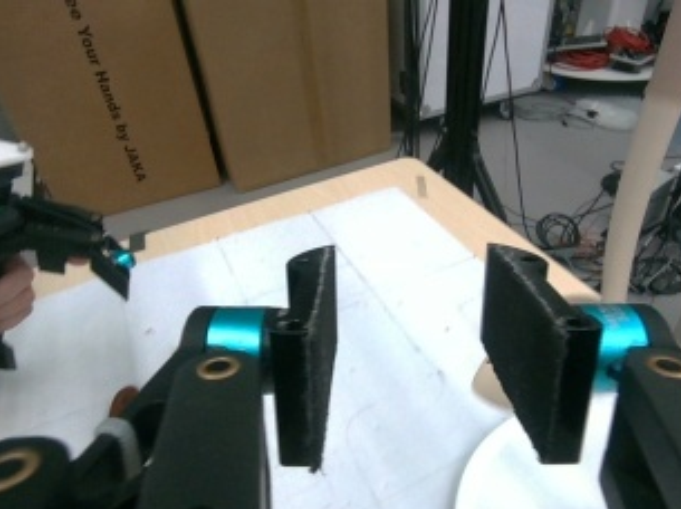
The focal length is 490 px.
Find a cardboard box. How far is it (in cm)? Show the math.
Location: (83, 59)
Edge pixels: (8, 113), (188, 65)
Apparent size = sqrt((188 - 8)^2 + (113 - 65)^2) = 186 px
Real size: about 60.2 cm
Depth = focal length * real size / apparent size = 490 * 60.2 / 186 = 158.6 cm
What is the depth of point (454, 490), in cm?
35.2
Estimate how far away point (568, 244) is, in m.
1.623
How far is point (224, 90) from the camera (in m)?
1.771
